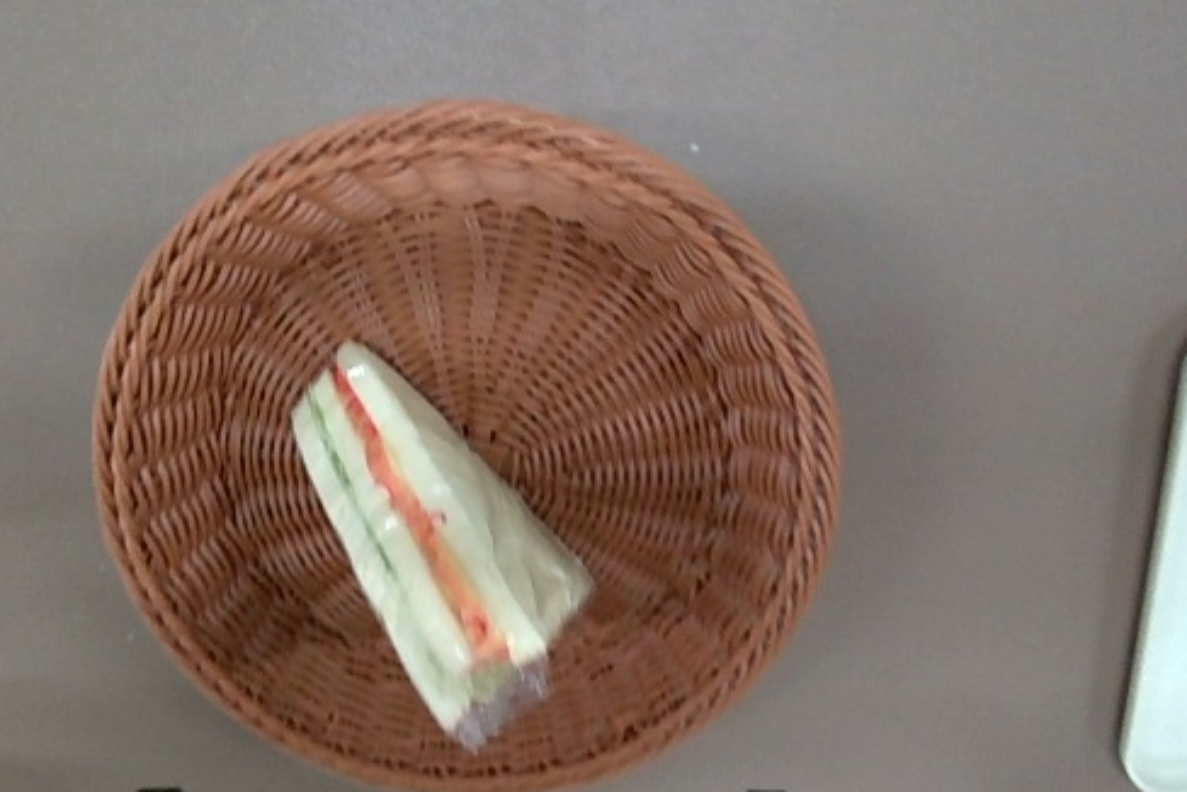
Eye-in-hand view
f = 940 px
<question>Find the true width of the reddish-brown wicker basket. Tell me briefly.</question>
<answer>The reddish-brown wicker basket is approximately 11.3 in in width.</answer>
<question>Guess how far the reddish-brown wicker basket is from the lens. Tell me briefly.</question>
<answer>Along the camera's viewing axis, the reddish-brown wicker basket is 14.9 in out.</answer>
